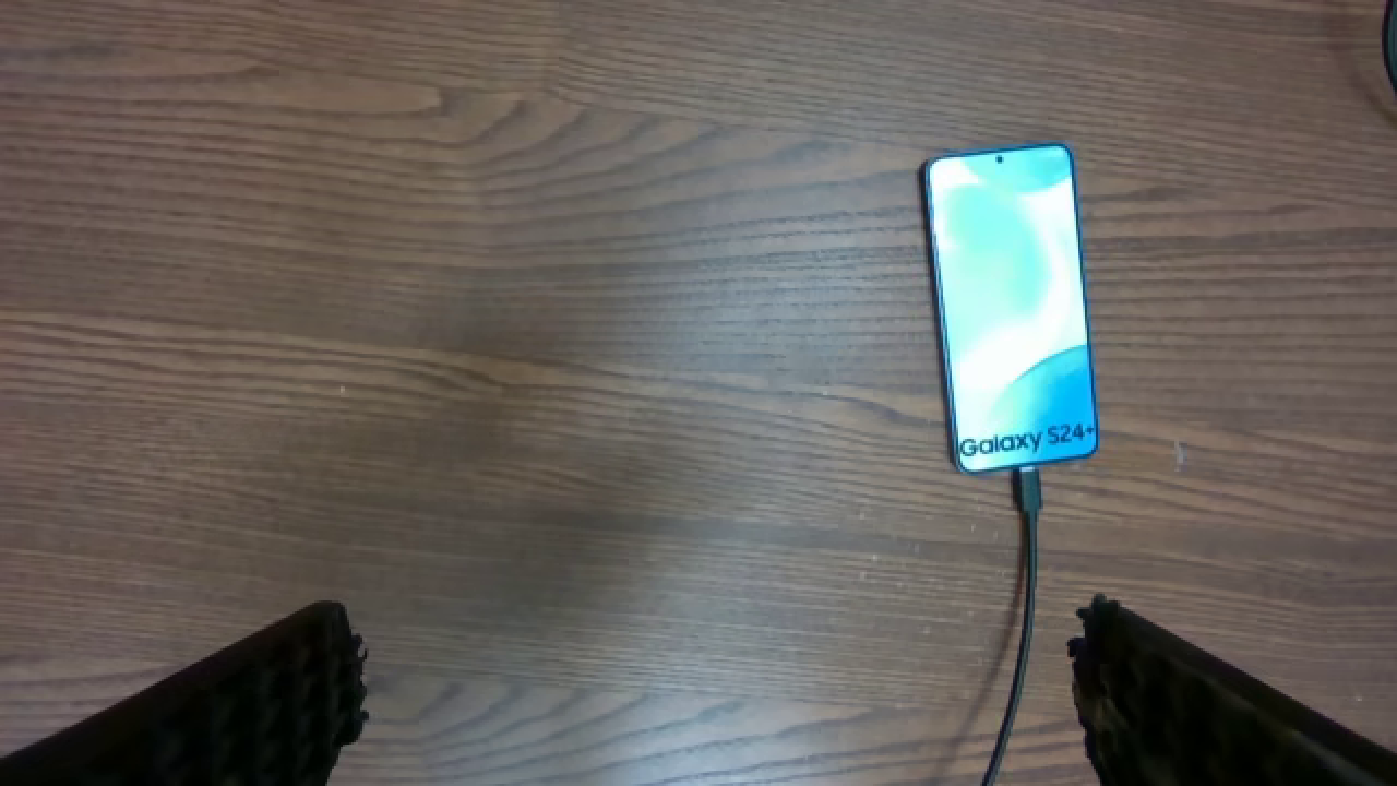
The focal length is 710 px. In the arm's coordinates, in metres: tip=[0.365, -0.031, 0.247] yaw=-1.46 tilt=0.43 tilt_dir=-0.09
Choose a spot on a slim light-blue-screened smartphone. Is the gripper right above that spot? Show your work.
Slim light-blue-screened smartphone: at (1000, 193)
Where the gripper would land: (649, 442)
Gap right in the picture ≈ 0.169 m
Gap up in the picture ≈ 0.124 m
Picture right, in the arm's axes = (cos(yaw), sin(yaw)) = (cos(-1.46), sin(-1.46)) = (0.111, -0.994)
Picture up, in the arm's axes = (-sin(yaw), cos(yaw)) = (0.994, 0.111)
Move = gap right * picture right + gap up * picture up = 0.169 * (0.111, -0.994) + 0.124 * (0.994, 0.111) = (0.142, -0.154) m
Target = tip + move = (0.365, -0.031) + (0.142, -0.154) = (0.507, -0.185) m
Length of the move = sqrt(0.142^2 + (-0.154)^2) = 0.209 m
Lined up (within 0.02 m)? 0.209 >= 0.02, so no
